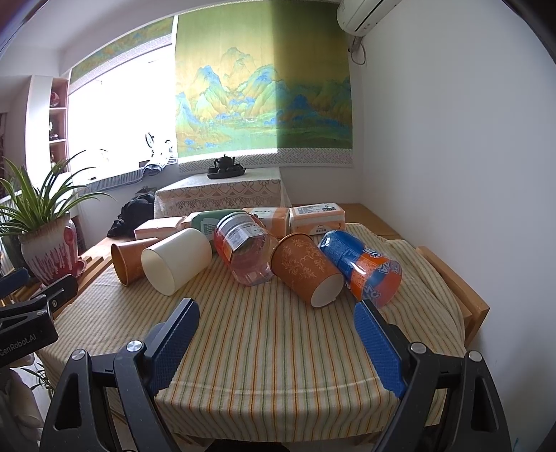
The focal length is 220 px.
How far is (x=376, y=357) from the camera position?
7.4cm

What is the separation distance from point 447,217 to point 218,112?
1.726 m

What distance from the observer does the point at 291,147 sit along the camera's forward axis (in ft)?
5.618

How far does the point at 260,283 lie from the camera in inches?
12.39

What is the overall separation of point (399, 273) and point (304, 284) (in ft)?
0.393

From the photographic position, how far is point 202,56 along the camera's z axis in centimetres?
138.7

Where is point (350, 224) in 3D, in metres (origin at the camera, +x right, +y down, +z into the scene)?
(0.170, -0.004, 0.502)

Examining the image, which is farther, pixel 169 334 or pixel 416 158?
pixel 416 158

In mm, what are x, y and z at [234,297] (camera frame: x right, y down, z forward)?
(-59, 97, 284)

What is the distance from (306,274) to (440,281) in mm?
247

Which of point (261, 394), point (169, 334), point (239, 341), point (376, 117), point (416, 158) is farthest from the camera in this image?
point (376, 117)

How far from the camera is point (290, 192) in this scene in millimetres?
1847

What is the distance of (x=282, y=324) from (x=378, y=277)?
0.399 feet

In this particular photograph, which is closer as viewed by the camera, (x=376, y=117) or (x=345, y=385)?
(x=345, y=385)

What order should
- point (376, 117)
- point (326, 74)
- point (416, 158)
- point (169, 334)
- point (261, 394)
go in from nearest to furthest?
point (169, 334)
point (261, 394)
point (416, 158)
point (376, 117)
point (326, 74)

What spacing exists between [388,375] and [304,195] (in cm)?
183.2

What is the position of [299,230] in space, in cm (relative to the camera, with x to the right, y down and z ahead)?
(4.4, 1.0, 45.7)

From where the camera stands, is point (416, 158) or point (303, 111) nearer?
point (416, 158)

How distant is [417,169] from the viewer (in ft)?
3.233

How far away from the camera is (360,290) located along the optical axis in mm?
224

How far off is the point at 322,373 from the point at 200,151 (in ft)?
6.072

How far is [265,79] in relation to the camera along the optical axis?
1500 mm

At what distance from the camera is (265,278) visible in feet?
1.032
